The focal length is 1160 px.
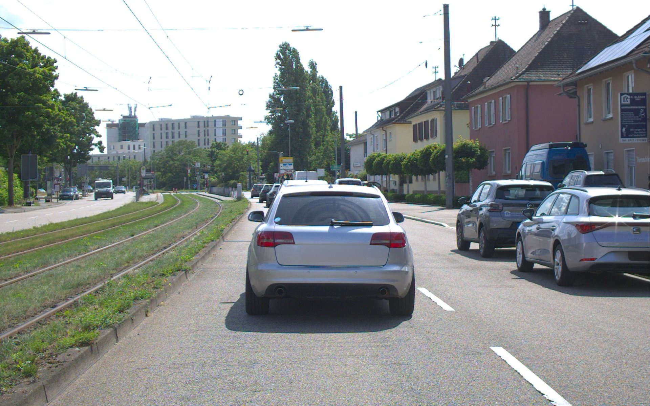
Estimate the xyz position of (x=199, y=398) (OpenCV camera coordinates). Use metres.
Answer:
(-0.86, 1.39, 8.12)

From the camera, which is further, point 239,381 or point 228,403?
point 239,381

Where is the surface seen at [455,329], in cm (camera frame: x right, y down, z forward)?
(137, 134, 1199)

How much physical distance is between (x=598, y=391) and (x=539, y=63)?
184 feet

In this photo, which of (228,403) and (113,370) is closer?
(228,403)

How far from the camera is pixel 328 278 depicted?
37.6ft

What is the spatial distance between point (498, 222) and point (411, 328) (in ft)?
37.2

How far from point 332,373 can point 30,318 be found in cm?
453

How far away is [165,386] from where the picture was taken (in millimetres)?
8502

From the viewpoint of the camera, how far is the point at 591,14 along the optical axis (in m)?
65.2

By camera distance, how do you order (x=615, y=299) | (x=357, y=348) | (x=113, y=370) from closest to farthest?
(x=113, y=370) → (x=357, y=348) → (x=615, y=299)

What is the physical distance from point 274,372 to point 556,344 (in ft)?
10.2

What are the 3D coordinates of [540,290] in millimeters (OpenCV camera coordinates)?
(3083, 1289, 16399)

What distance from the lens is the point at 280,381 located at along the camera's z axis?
879cm

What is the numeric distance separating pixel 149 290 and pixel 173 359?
17.1 ft

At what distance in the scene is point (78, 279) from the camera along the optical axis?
17.2 metres

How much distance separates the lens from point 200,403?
313 inches

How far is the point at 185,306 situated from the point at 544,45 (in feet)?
190

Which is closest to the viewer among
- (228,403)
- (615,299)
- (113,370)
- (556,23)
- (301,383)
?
(228,403)

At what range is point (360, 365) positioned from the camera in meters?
9.57

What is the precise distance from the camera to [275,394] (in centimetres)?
831

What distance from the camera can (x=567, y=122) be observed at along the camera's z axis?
62335mm

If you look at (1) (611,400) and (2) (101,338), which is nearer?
(1) (611,400)
